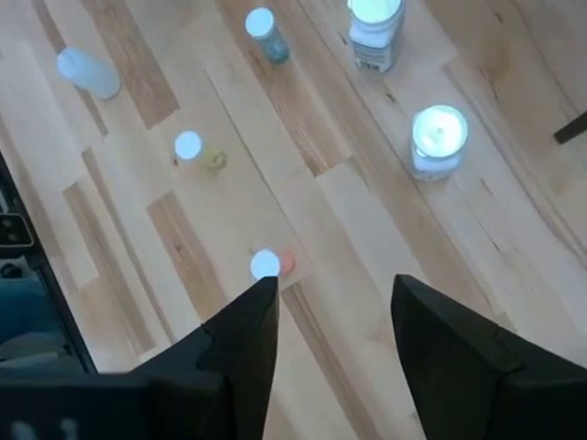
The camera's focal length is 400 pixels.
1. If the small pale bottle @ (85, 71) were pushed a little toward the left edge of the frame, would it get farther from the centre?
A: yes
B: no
A: yes
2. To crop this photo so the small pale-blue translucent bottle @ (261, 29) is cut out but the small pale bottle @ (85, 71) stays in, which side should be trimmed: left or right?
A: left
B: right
B: right
